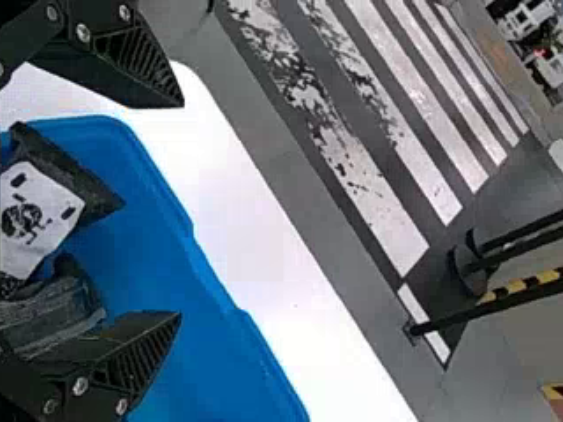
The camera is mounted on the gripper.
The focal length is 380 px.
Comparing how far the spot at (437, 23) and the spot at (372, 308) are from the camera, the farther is the spot at (437, 23).
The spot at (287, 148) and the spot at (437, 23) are 4.0 m apart.
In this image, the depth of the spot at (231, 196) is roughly 0.5 m.
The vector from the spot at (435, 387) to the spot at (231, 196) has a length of 1.6 m.
